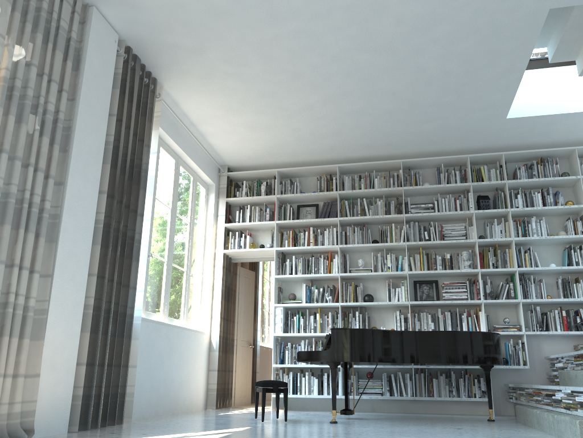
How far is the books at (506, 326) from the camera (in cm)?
591.8
